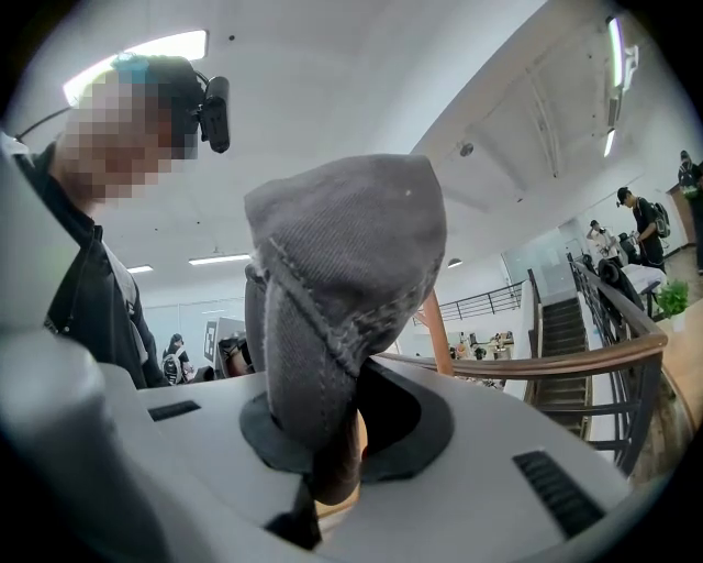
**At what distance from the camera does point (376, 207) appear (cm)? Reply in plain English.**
Point (376, 207) has a depth from the camera of 6.9cm.

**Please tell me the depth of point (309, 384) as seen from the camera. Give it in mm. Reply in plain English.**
The distance from the camera to point (309, 384) is 56mm.

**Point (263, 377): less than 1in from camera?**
No.

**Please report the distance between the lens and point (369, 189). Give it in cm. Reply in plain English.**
The distance from the camera to point (369, 189) is 6.8cm.

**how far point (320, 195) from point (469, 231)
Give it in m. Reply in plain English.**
Between point (320, 195) and point (469, 231), the distance is 4.935m.

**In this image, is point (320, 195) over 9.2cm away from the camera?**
No.

